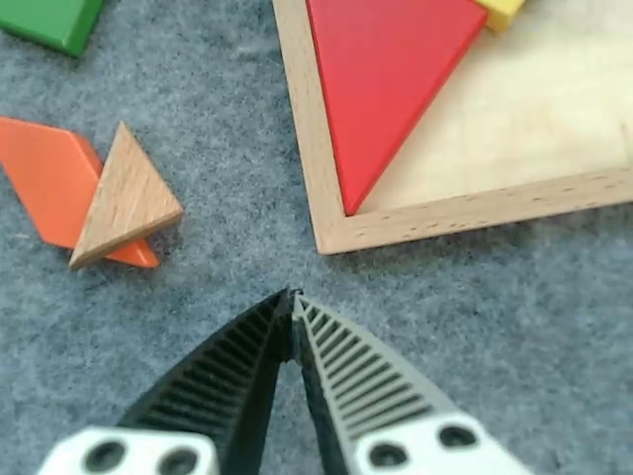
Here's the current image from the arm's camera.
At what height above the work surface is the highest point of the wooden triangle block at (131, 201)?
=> about 0.9 in
